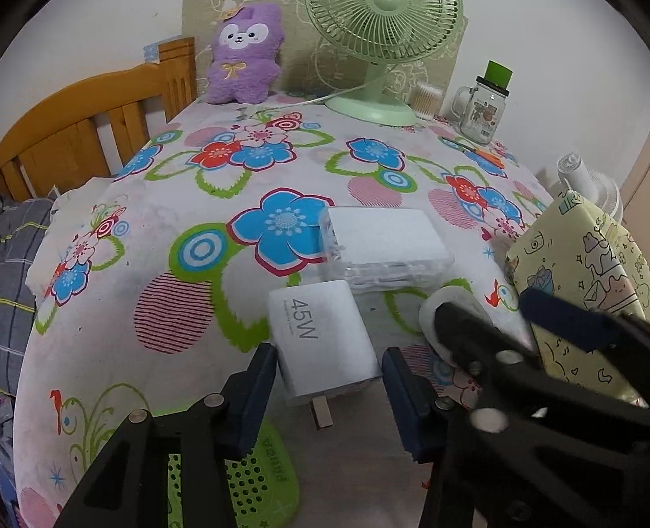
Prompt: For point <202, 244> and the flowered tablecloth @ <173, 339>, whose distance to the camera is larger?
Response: Point <202, 244>, I'd say.

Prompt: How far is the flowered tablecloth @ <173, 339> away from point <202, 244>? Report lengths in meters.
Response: Roughly 0.076 meters.

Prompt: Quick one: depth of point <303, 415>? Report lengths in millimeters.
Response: The camera is 119 millimeters from point <303, 415>.

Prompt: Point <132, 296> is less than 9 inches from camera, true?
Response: Yes.

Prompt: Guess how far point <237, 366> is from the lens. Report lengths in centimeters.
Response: That's 13.0 centimeters.

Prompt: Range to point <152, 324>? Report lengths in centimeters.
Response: Around 13.6 centimeters.

